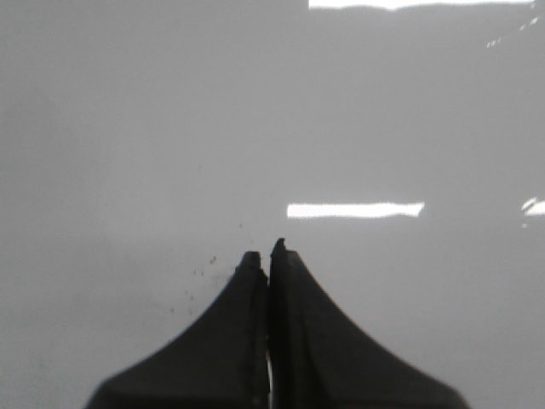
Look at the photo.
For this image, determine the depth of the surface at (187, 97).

about 39.9cm

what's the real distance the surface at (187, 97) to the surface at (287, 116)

about 9.7cm

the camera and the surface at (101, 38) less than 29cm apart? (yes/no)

no

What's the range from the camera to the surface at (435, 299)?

about 39.3cm

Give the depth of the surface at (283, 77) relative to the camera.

about 40.4cm

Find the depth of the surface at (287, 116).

about 40.1cm

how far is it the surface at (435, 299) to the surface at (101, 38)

about 39.9cm

